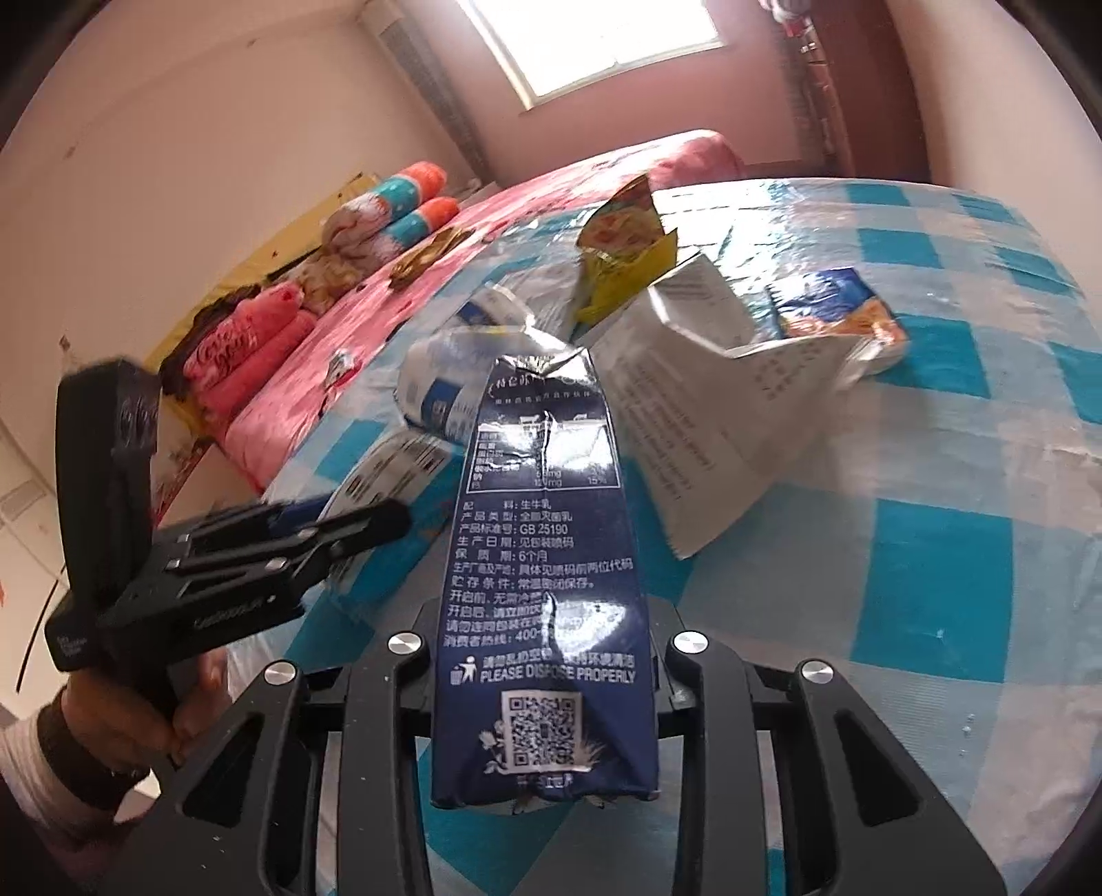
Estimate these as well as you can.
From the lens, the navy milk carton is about 0.092 meters away.
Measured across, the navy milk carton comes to 0.042 meters.
